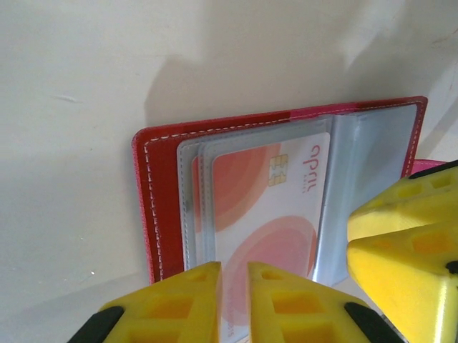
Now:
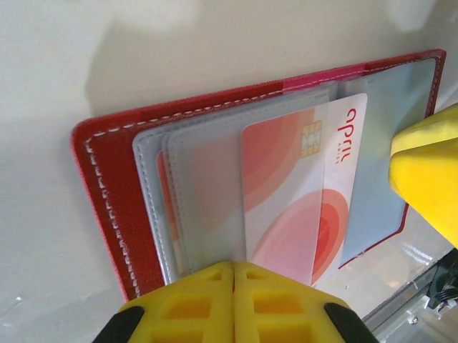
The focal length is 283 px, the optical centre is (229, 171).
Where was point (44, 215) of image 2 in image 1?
[114, 205]
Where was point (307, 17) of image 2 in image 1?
[313, 65]
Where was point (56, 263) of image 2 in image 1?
[116, 245]
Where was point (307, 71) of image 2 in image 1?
[312, 104]
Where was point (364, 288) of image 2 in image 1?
hidden
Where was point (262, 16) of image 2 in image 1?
[280, 64]
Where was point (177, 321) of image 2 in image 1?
on the gripper
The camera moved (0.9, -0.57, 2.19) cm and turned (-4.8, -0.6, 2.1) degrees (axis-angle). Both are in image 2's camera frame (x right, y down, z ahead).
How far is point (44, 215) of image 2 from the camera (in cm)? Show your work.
Match in image 1: (114, 205)
Lens distortion: small
Corrected for the turn = (114, 205) rotated by (4.8, 0.6, -2.1) degrees = (119, 185)
Shift in x = 119 - 44 = 75 px
Pixels from centre = 119 - 229 = -110 px
Depth = (focal length * move right - pixels from centre * move ahead) / shift = (283 * 0.9 - (-110) * 2.19) / 75 = (254.7 - (-240.9)) / 75 = 495.6 / 75 = 6.6 cm
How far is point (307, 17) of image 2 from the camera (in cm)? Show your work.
Match in image 1: (313, 65)
Lens distortion: small
Corrected for the turn = (313, 65) rotated by (4.8, 0.6, -2.1) degrees = (315, 33)
Shift in y = 33 - 17 = 16 px
Pixels from centre = 33 - 171 = -138 px
Depth = (focal length * move down - pixels from centre * move ahead) / shift = (283 * (-0.57) - (-138) * 2.19) / 16 = (-161.31 - (-302.22)) / 16 = 140.91 / 16 = 8.8 cm
